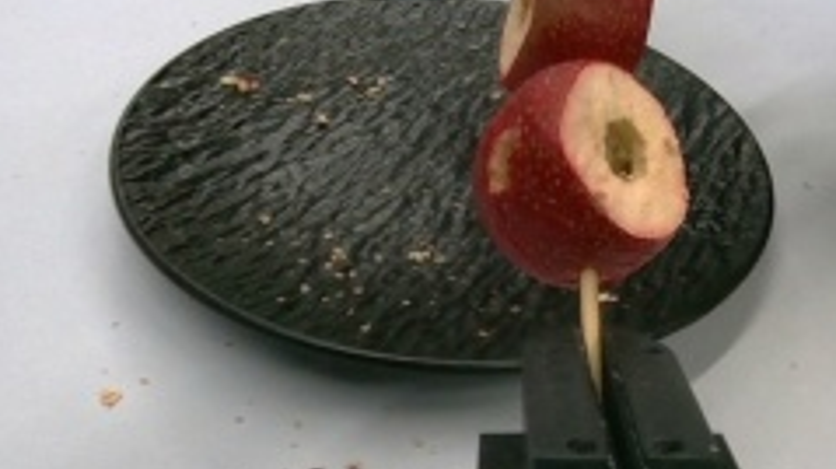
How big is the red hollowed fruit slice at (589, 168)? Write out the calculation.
True size: about 2.5 cm
Opposite edges: (505, 253), (656, 102)
Size in the image = sqrt((656 - 505)^2 + (253 - 102)^2) = 214 px
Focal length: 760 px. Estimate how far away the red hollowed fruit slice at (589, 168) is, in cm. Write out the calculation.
Distance = focal length * true size / size in the image = 760 * 2.5 / 214 = 8.9 cm
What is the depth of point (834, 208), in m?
0.282
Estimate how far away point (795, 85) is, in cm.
34.8
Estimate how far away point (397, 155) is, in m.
0.260
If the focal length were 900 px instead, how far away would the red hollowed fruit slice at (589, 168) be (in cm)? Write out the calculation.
Distance = focal length * true size / size in the image = 900 * 2.5 / 214 = 10.5 cm
